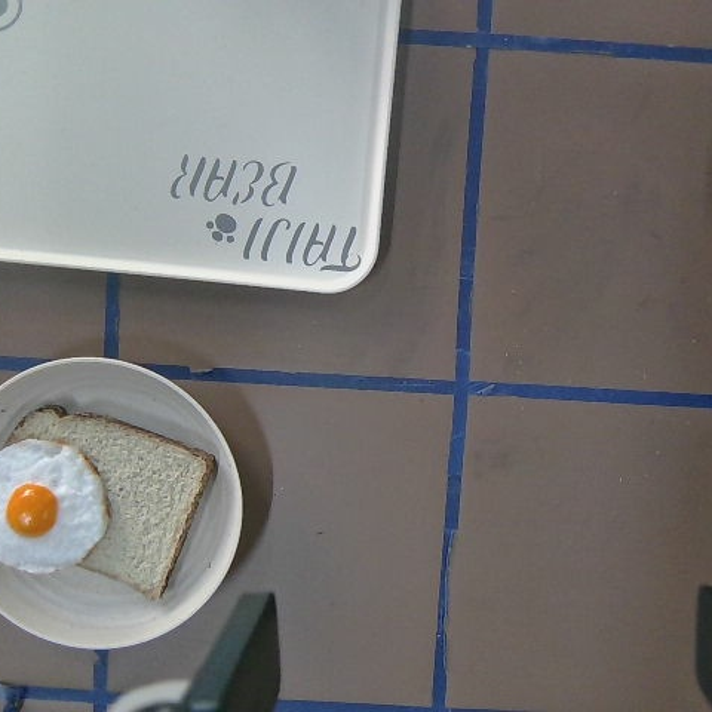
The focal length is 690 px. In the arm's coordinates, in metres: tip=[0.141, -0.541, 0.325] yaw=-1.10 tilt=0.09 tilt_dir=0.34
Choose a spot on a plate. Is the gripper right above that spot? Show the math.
Plate: at (74, 607)
Where the gripper would land: (446, 435)
Offset right in the picture ≈ -0.261 m
Offset up in the picture ≈ -0.116 m
Picture right, in the arm's axes = (cos(yaw), sin(yaw)) = (cos(-1.10), sin(-1.10)) = (0.454, -0.891)
Picture up, in the arm's axes = (-sin(yaw), cos(yaw)) = (0.891, 0.454)
Move = offset right × picture right + offset up × picture up = -0.261 × (0.454, -0.891) + (-0.116) × (0.891, 0.454) = (-0.222, 0.180) m
New position = tip + move = (0.141, -0.541) + (-0.222, 0.180) = (-0.081, -0.361) m
Distance to move = √((-0.222)² + 0.180²) = 0.286 m
Lined up (within 0.02 m)? 0.286 ≥ 0.02, so no
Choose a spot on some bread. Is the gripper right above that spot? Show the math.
Bread: at (156, 478)
Where the gripper would land: (446, 435)
Offset right in the picture ≈ -0.196 m
Offset up in the picture ≈ -0.024 m
Picture right, in the arm's axes = (cos(yaw), sin(yaw)) = (cos(-1.10), sin(-1.10)) = (0.454, -0.891)
Picture up, in the arm's axes = (-sin(yaw), cos(yaw)) = (0.891, 0.454)
Move = offset right × picture right + offset up × picture up = -0.196 × (0.454, -0.891) + (-0.024) × (0.891, 0.454) = (-0.110, 0.164) m
New position = tip + move = (0.141, -0.541) + (-0.110, 0.164) = (0.031, -0.377) m
Distance to move = √((-0.110)² + 0.164²) = 0.197 m
Lined up (within 0.02 m)? 0.197 ≥ 0.02, so no
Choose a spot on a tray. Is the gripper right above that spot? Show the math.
Tray: at (193, 140)
Where the gripper would land: (446, 435)
Offset right in the picture ≈ -0.170 m
Offset up in the picture ≈ 0.206 m
Picture right, in the arm's axes = (cos(yaw), sin(yaw)) = (cos(-1.10), sin(-1.10)) = (0.454, -0.891)
Picture up, in the arm's axes = (-sin(yaw), cos(yaw)) = (0.891, 0.454)
Move = offset right × picture right + offset up × picture up = -0.170 × (0.454, -0.891) + 0.206 × (0.891, 0.454) = (0.106, 0.245) m
New position = tip + move = (0.141, -0.541) + (0.106, 0.245) = (0.247, -0.296) m
Distance to move = √(0.106² + 0.245²) = 0.267 m
Lined up (within 0.02 m)? 0.267 ≥ 0.02, so no
